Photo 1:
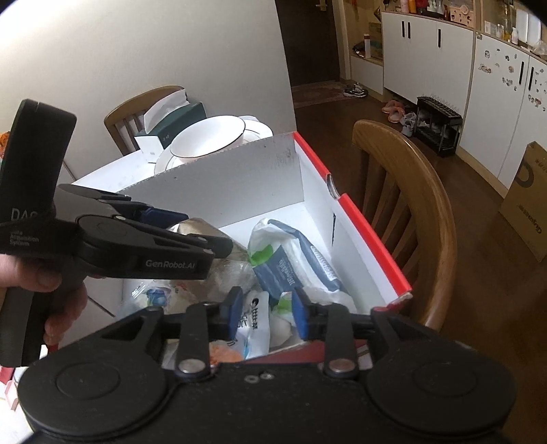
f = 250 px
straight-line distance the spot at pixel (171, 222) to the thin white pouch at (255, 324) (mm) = 123
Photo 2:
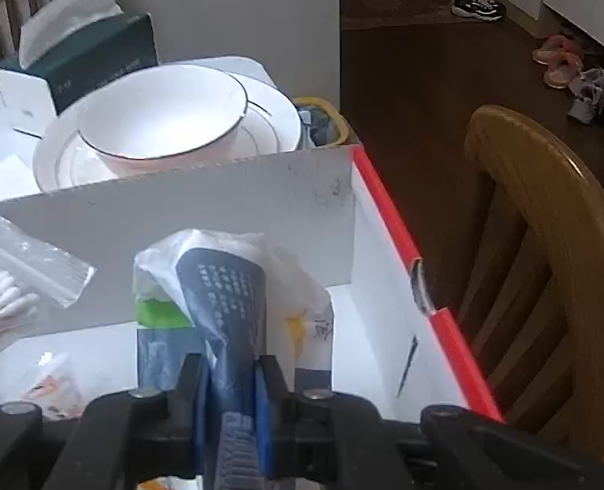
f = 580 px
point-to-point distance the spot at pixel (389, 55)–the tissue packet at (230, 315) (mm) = 2290
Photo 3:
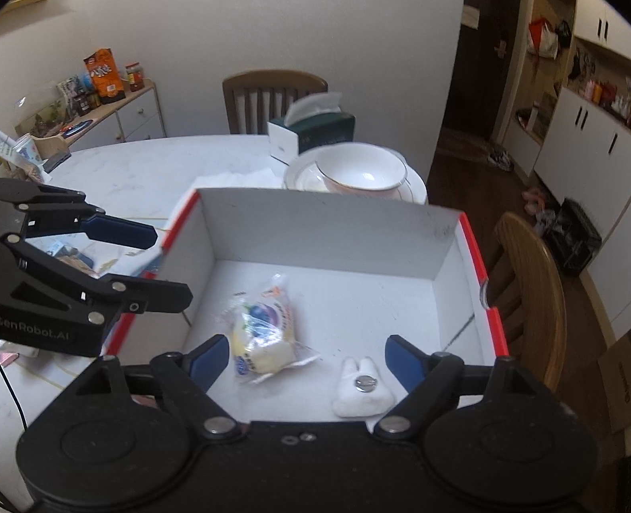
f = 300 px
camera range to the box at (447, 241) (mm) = 300
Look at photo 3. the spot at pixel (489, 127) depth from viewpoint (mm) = 2450
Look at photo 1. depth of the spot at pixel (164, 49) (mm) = 845
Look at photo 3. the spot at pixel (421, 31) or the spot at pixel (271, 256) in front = spot at pixel (271, 256)
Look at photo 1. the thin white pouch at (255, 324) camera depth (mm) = 199
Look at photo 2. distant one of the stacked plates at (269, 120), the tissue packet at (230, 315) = stacked plates
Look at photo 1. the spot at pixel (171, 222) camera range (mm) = 232
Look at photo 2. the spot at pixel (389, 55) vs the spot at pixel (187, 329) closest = spot at pixel (187, 329)
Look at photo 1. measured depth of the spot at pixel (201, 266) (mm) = 149
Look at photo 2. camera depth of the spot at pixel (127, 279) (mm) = 329
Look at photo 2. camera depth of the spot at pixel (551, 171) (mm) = 432
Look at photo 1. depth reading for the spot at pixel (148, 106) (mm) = 980
